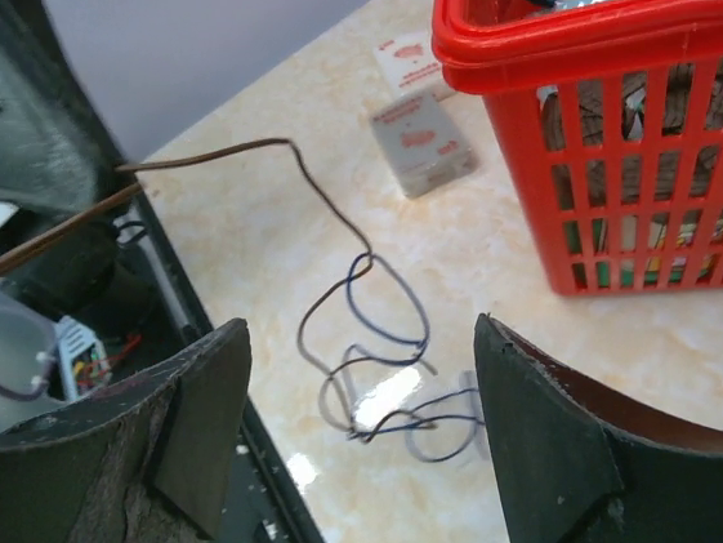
**If I'm looking through this camera, how far away is pixel [367, 466]? A rough figure will do.**
Somewhere near 0.35 m.

**What's the distance to pixel [260, 392] from the camera position? A rough figure will do.**
Somewhere near 0.41 m.

**how far away is pixel [638, 283] from the camera in this shot
A rough figure will do.**
About 0.32 m from the camera.

